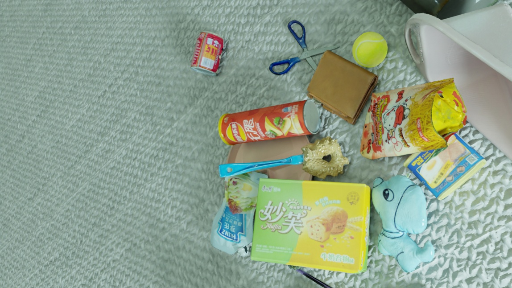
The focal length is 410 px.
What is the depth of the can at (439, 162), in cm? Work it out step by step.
Opposite edges: (424, 185), (466, 142)
True size across the line of sight ≈ 10.0 cm
Apparent size = √((466 − 424)² + (185 − 142)²) = 60 px
Depth = focal length × true size / apparent size = 410 × 10.0 / 60 = 68.3 cm
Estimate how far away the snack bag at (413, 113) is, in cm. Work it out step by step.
Opposite edges: (363, 130), (466, 109)
True size across the line of sight ≈ 17.8 cm
Apparent size = √((466 − 363)² + (130 − 109)²) = 105 px
Depth = focal length × true size / apparent size = 410 × 17.8 / 105 = 69.5 cm
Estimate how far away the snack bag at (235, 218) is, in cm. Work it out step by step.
Opposite edges: (248, 172), (228, 253)
True size across the line of sight ≈ 18.0 cm
Apparent size = √((248 − 228)² + (253 − 172)²) = 83 px
Depth = focal length × true size / apparent size = 410 × 18.0 / 83 = 88.9 cm
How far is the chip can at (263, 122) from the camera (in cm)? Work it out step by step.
Opposite edges: (218, 129), (320, 115)
True size across the line of sight ≈ 21.2 cm
Apparent size = √((320 − 218)² + (129 − 115)²) = 103 px
Depth = focal length × true size / apparent size = 410 × 21.2 / 103 = 84.4 cm
